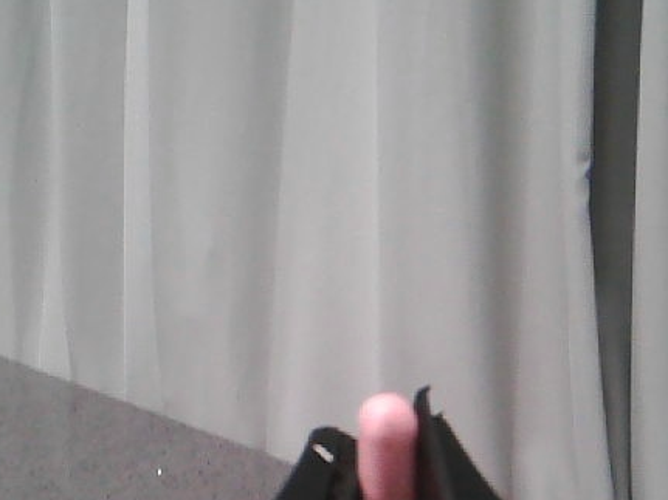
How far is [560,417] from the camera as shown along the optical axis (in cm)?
55.8

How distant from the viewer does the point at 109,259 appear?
80.2 cm

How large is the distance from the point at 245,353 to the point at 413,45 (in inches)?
12.77

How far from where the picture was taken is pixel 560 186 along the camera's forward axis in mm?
516

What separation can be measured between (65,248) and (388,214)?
400 millimetres

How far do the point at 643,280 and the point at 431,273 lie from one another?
159mm

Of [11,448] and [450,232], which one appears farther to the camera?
[11,448]

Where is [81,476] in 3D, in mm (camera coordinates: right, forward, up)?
(-220, 676, -198)

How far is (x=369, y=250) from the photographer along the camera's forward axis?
2.089ft

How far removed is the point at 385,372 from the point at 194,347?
0.22m

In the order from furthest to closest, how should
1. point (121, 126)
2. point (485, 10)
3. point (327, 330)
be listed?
point (121, 126), point (327, 330), point (485, 10)

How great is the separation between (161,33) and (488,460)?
46.9 centimetres

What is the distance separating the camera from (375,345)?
64.2 centimetres

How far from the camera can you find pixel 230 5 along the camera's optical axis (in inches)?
26.56

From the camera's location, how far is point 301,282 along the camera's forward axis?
2.234 ft

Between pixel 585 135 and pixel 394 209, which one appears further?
pixel 394 209

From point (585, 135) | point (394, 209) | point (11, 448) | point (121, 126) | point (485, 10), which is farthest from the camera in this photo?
point (121, 126)

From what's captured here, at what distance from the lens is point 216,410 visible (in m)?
0.75

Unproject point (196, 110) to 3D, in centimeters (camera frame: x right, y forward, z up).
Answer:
(-12.5, 70.3, 12.6)

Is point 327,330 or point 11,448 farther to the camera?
point 11,448

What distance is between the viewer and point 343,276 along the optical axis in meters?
0.65

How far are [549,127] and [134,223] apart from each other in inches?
16.69

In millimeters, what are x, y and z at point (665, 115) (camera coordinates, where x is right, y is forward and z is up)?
(209, 477, 85)
